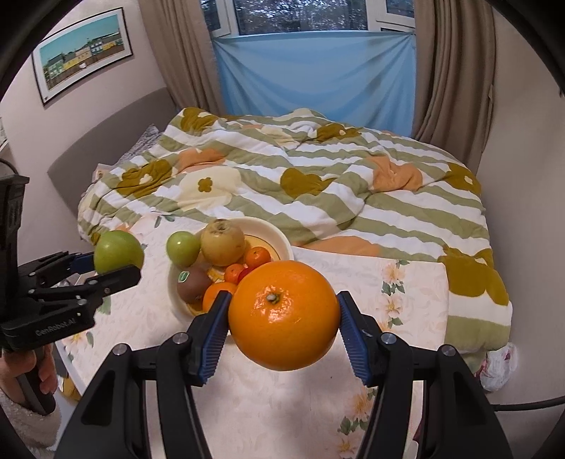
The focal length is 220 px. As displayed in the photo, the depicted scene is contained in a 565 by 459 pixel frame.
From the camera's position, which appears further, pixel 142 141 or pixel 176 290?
pixel 142 141

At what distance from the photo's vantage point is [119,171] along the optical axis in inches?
34.10

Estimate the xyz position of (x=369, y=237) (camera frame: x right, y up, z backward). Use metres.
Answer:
(0.234, 0.010, -0.556)

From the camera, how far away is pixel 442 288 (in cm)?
25.3

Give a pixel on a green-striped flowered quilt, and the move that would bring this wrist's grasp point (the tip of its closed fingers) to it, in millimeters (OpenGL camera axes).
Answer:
(317,176), offset (126, 273, -638)

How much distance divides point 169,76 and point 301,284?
72.66 inches

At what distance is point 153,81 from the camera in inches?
43.84

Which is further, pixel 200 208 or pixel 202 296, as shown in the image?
pixel 200 208

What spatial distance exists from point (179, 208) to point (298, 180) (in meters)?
0.47

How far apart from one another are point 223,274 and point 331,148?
0.80 metres

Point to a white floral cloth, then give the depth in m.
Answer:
(405,293), 0.275 m

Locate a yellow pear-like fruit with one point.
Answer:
(222, 241)

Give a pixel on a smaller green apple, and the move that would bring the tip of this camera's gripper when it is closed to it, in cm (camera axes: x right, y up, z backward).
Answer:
[182, 249], offset (-14.9, 2.5, -16.5)

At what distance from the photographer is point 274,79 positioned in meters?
1.18

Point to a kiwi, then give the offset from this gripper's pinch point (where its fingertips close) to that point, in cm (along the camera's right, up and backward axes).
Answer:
(193, 284), offset (-12.5, -2.3, -14.8)

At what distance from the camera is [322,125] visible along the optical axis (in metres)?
1.01

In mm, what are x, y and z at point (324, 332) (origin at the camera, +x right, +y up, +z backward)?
(18, -41, -90)

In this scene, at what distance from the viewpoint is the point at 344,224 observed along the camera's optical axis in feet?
1.98

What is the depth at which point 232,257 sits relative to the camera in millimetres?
315

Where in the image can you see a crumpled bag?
[498,364]

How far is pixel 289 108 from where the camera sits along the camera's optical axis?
51.79 inches

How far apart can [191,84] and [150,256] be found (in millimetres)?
1410

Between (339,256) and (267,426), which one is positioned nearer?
(267,426)
